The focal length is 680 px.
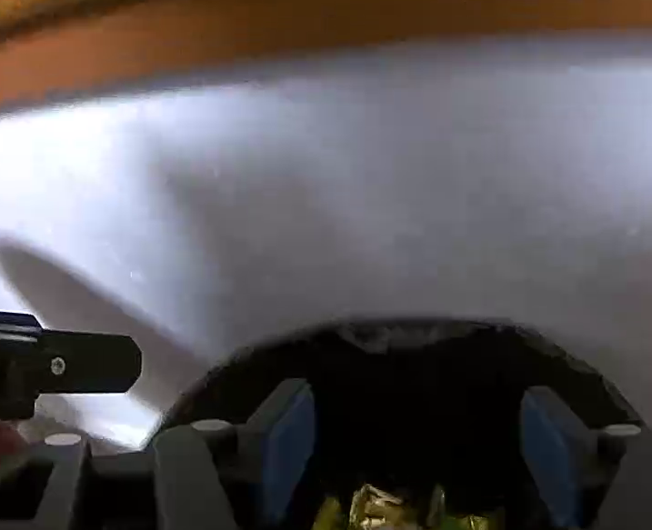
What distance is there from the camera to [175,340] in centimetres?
51.5

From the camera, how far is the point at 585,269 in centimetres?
28.3

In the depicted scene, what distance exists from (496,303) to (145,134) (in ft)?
0.63

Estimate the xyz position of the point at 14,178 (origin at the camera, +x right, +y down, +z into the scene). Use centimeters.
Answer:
(-20.6, -5.4, 41.1)

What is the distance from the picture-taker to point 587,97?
21.6 cm

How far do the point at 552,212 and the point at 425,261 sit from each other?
0.07 metres

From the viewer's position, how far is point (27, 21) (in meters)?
0.24

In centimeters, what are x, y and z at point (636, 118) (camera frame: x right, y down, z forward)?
(10.7, -5.1, 21.4)

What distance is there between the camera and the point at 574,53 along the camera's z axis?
20.4 centimetres

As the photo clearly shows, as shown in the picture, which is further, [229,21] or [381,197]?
[381,197]

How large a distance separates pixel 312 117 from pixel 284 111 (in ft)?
0.04

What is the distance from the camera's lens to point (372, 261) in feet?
1.10

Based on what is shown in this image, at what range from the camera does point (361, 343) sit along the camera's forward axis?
369 millimetres

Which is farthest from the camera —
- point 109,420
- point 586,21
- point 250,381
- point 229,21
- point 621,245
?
point 109,420

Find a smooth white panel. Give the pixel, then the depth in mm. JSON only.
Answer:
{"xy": [514, 198], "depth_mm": 267}

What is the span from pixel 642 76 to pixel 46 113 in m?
0.29

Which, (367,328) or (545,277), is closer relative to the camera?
(545,277)

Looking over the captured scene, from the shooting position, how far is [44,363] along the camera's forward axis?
17.4 cm
